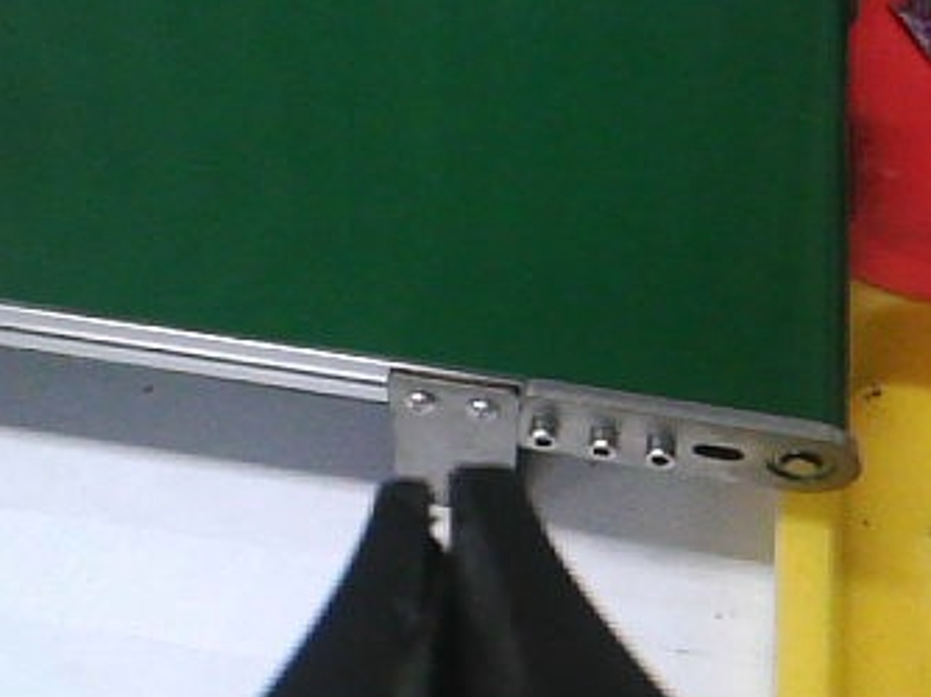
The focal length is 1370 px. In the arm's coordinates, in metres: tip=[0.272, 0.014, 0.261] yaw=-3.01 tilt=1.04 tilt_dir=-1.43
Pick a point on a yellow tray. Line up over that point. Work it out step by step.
Yellow tray: at (865, 690)
Going straight down, the gripper lands: below the image
Error right in the image ≈ 0.096 m
Error up in the image ≈ 0.078 m
Image right, in the arm's axes = (cos(yaw), sin(yaw)) = (cos(-3.01), sin(-3.01)) = (-0.991, -0.131)
Image up, in the arm's axes = (-sin(yaw), cos(yaw)) = (0.131, -0.991)
Move = error right × image right + error up × image up = 0.096 × (-0.991, -0.131) + 0.078 × (0.131, -0.991) = (-0.085, -0.090) m
New position = tip + move = (0.272, 0.014) + (-0.085, -0.090) = (0.187, -0.076) m
Length of the move = √((-0.085)² + (-0.090)²) = 0.124 m
Lined up before moving (within 0.02 m)? 0.124 ≥ 0.02, so no
